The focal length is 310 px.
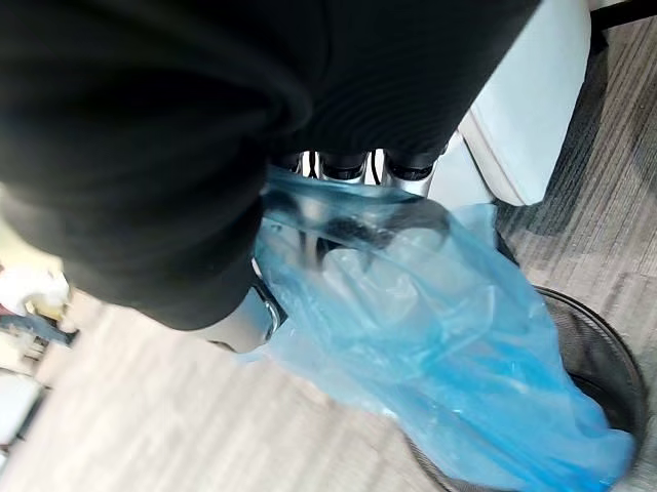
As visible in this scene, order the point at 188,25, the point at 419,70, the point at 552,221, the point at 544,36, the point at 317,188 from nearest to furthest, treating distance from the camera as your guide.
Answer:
1. the point at 188,25
2. the point at 419,70
3. the point at 317,188
4. the point at 544,36
5. the point at 552,221

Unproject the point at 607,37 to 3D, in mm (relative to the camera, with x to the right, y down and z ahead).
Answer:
(633, -487, 665)

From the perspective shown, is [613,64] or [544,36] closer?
[544,36]

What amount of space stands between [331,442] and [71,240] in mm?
771

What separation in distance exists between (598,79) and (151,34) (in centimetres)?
91.8

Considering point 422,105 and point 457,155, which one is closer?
point 422,105

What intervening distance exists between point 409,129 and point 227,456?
107.2 cm

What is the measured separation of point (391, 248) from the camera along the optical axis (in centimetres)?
11.4

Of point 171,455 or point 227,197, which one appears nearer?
point 227,197

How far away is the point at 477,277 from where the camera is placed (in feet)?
0.417

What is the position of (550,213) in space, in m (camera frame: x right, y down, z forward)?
(0.437, -0.084, 0.588)

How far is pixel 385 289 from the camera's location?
0.116 meters

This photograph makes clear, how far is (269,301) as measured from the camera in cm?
11.5

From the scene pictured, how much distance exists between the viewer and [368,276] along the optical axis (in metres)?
0.116

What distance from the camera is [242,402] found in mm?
977

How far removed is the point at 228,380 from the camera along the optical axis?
1.094m

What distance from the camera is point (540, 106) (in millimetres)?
443

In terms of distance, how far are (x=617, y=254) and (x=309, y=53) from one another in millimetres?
644

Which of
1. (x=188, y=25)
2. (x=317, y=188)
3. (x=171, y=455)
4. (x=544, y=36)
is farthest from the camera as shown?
(x=171, y=455)

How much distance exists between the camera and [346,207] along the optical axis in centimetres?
10.9

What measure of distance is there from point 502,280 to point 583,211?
577mm

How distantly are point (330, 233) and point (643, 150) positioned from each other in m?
0.706

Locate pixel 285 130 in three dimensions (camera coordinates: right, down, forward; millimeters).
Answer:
(-7, -27, 65)
